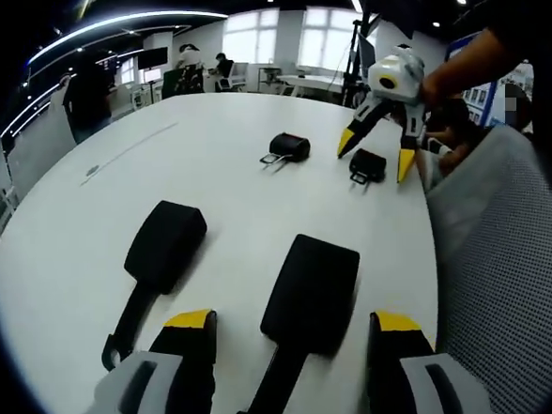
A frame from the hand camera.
Tell me the distance from the viewpoint to pixel x=156, y=196. (Unit: centimeters) -> 20.6 cm.
Can you estimate how far pixel x=199, y=89 is from pixel x=167, y=248 in centimeters? -> 343.2 cm.
Where along the depth axis is pixel x=167, y=248, counting from the camera in centimeters? -> 12.6 cm.
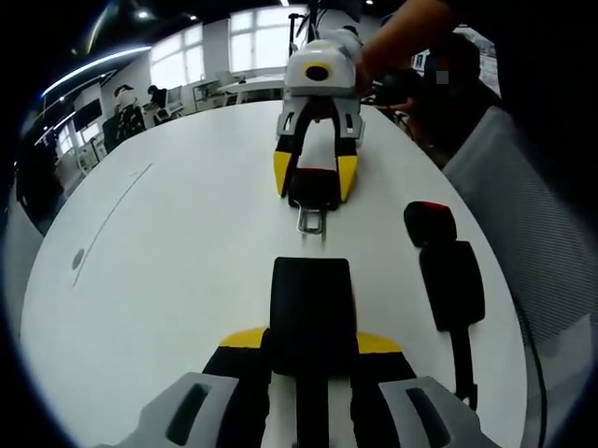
Tell me the distance from the viewpoint to pixel x=310, y=243. (Unit: centimeters) -> 18.0 cm.
Can you estimate how far pixel x=327, y=139 is from pixel x=310, y=243 in centimeters? -> 24.1 cm.
Where along the depth axis is pixel x=267, y=130, counting from the camera in centimeters? -> 36.1 cm.
